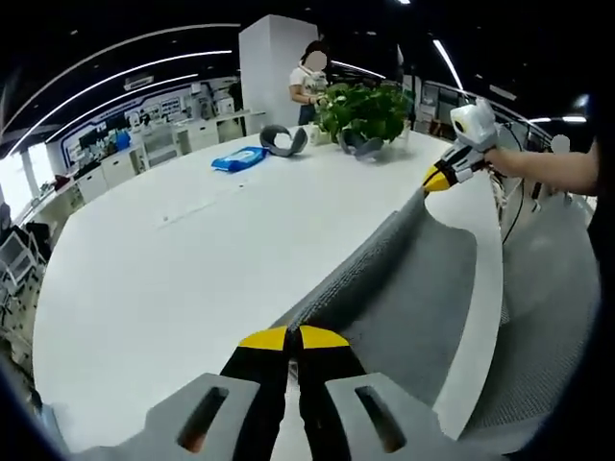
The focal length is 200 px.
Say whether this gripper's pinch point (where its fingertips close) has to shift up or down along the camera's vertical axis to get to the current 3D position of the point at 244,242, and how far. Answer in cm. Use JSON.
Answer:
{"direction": "up", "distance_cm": 3.6}

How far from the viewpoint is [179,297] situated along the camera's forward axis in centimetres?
22.6

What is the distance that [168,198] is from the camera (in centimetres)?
45.7

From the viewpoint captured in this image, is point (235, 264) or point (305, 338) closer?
point (305, 338)

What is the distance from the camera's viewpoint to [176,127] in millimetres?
2209

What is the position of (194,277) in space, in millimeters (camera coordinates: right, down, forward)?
(-147, 61, 255)

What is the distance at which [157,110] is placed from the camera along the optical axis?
156.12 inches

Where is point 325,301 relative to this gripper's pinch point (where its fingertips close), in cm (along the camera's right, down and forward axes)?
(2.0, -0.6, 0.5)

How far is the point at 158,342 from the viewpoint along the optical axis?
0.171 metres

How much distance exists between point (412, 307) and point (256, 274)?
0.663 feet

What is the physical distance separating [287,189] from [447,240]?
34.7 cm

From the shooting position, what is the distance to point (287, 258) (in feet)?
0.927

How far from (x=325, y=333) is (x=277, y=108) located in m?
3.418

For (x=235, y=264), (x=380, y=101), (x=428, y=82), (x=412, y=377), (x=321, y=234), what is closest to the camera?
(x=412, y=377)

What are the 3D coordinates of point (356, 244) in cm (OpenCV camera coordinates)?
(8.8, 1.7, 30.4)

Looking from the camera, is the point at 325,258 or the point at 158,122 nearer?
the point at 325,258

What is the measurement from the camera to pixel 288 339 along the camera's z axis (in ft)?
0.337

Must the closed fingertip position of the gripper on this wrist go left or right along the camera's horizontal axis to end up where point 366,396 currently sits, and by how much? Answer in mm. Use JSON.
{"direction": "right", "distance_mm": 26}

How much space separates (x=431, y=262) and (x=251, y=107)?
12.829ft

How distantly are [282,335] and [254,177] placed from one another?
485 mm

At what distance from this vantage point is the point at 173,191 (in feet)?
1.594

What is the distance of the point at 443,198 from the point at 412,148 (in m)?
0.567

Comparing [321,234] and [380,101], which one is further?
[380,101]

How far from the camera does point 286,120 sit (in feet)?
9.758

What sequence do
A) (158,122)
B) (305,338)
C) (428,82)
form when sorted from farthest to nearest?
(428,82)
(158,122)
(305,338)

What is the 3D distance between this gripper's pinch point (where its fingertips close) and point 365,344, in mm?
101

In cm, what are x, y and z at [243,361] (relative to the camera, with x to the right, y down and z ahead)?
(-2.3, 5.3, 7.0)
